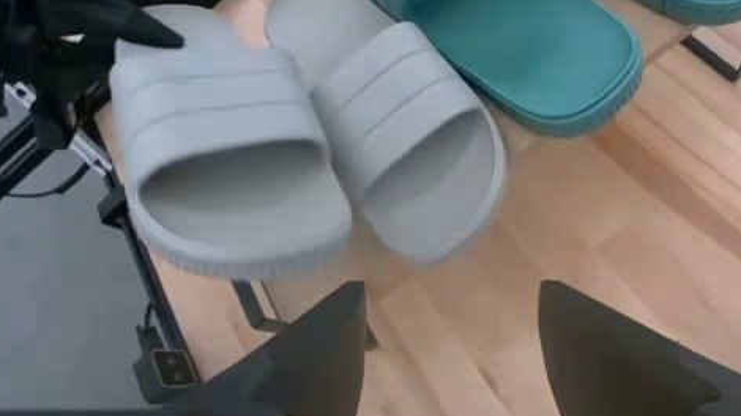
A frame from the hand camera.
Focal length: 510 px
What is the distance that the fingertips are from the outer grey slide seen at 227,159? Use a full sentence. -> The distance from the fingertips to the outer grey slide seen at 227,159 is 0.200 meters.
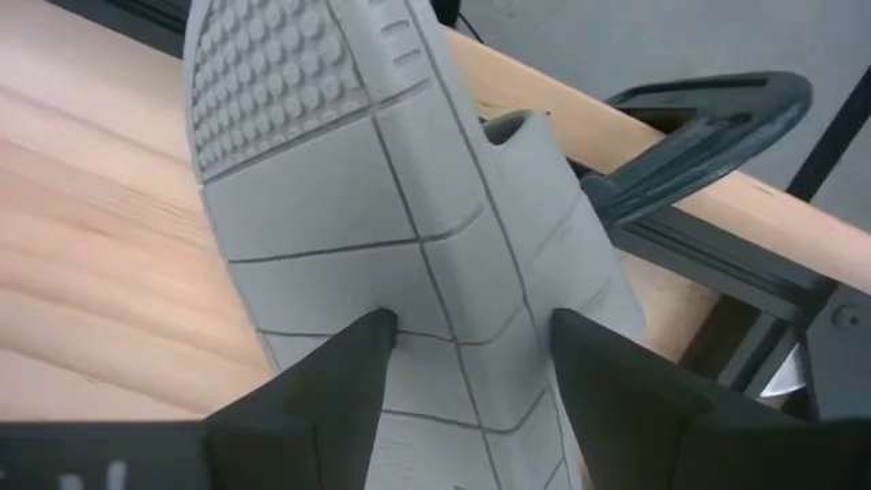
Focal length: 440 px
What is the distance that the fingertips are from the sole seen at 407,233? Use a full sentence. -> The distance from the fingertips to the sole seen at 407,233 is 0.032 meters.
